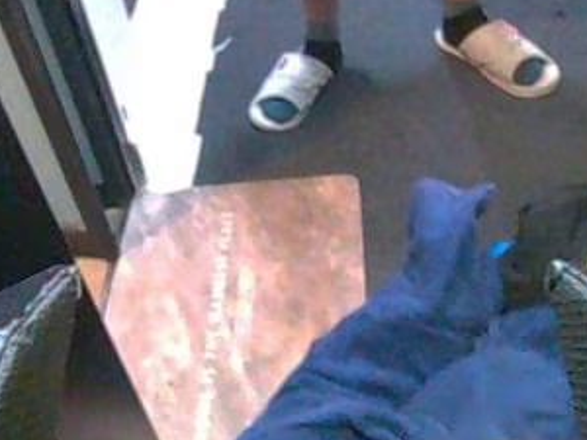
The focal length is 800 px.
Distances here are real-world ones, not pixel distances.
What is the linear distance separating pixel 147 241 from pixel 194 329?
18.5cm

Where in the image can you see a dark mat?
(519,137)

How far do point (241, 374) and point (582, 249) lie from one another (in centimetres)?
62.4

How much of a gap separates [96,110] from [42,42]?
0.438 feet

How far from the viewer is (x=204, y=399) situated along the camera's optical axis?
95.3cm

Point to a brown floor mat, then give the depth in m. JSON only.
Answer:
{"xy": [235, 294], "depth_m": 1.055}

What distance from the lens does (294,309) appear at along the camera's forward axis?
1028 millimetres

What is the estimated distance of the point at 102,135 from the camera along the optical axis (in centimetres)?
114.1

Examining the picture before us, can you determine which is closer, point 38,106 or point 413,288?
point 413,288

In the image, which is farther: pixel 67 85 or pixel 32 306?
pixel 67 85

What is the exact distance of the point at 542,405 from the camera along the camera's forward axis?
34.0 centimetres

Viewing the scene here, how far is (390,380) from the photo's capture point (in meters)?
0.365

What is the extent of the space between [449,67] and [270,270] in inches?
20.63

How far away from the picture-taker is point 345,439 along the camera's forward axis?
340 millimetres

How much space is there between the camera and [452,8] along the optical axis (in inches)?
52.78

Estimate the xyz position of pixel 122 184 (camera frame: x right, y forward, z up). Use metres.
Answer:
(-0.262, 1.198, 0.053)

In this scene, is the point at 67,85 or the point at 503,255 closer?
the point at 503,255

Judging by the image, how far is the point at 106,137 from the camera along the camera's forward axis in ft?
3.758

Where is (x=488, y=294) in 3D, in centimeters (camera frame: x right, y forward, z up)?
(9.4, 40.1, -3.6)
